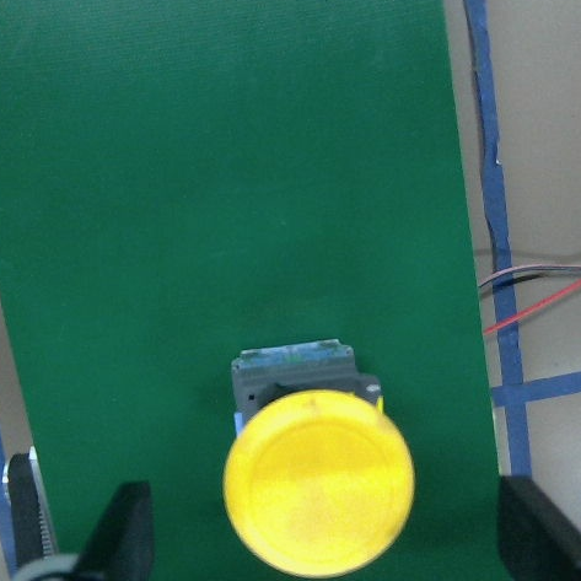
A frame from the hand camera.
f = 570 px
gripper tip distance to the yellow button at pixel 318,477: 2.0 cm
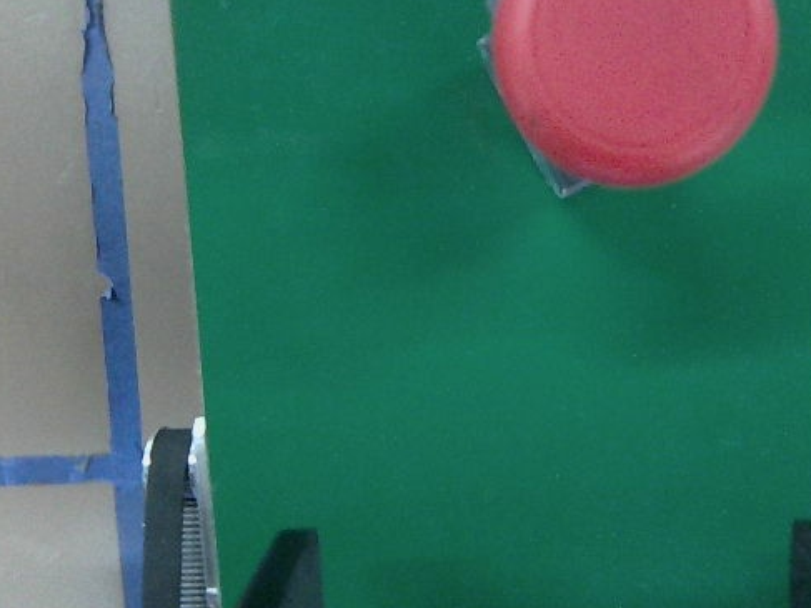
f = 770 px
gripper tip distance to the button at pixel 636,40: 10.1 cm
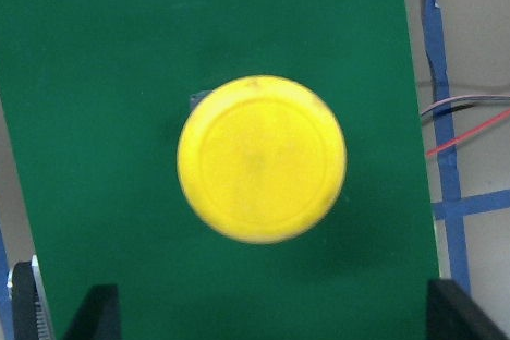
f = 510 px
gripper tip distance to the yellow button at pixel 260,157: 4.7 cm
